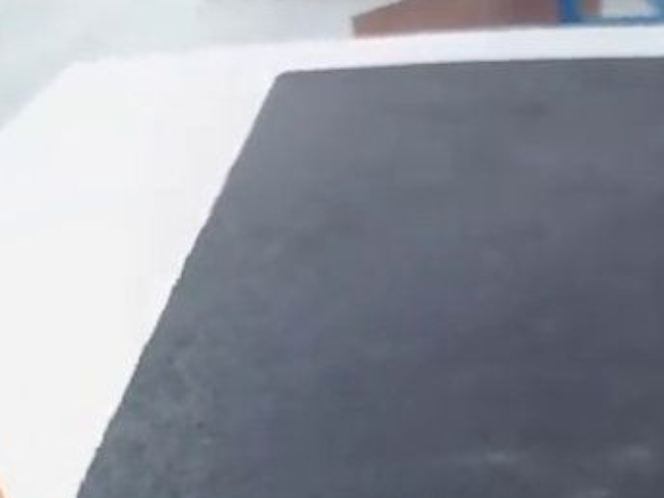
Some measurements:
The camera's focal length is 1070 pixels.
Measure how far the white table margin near <27, 361> and the spot at <481, 145> are from each other. (in metres)
0.366m

Measure how far the spot at <520, 392> and the spot at <419, 60> are from each other. (in metres)
0.566m

Measure how far the spot at <612, 410> and the spot at <614, 460> are from each other. (in metres)
0.037m

Measure how far the spot at <199, 271> and the spot at <537, 10> are from each other. (in metres)
2.803m

What is the depth value of the white table margin near <27, 361>? (in metres)
0.577m

What's the distance to the spot at <612, 410> from the camera position? (in metres)
0.461m

